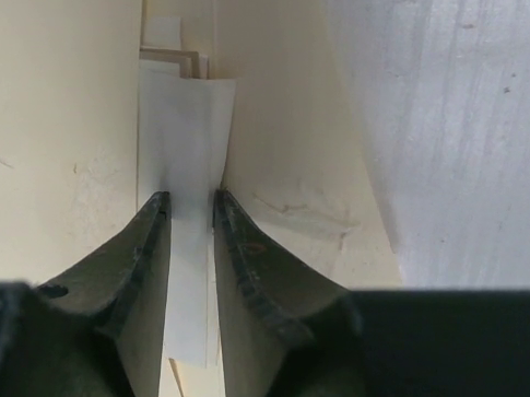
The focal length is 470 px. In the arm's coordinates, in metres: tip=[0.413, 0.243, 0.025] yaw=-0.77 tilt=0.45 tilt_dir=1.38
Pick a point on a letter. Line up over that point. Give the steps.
Letter: at (185, 135)
Where the gripper would land: (192, 197)
Error right in the image: about -0.003 m
Error up in the image: about 0.021 m
Image right, in the arm's axes = (cos(yaw), sin(yaw)) = (cos(-0.77), sin(-0.77)) = (0.718, -0.696)
Image up, in the arm's axes = (-sin(yaw), cos(yaw)) = (0.696, 0.718)
Move = error right * image right + error up * image up = -0.003 * (0.718, -0.696) + 0.021 * (0.696, 0.718) = (0.012, 0.017) m
New position = tip + move = (0.413, 0.243) + (0.012, 0.017) = (0.425, 0.260) m
Distance to move = sqrt(0.012^2 + 0.017^2) = 0.021 m
Lined up before moving (within 0.02 m)? 0.021 >= 0.02, so no
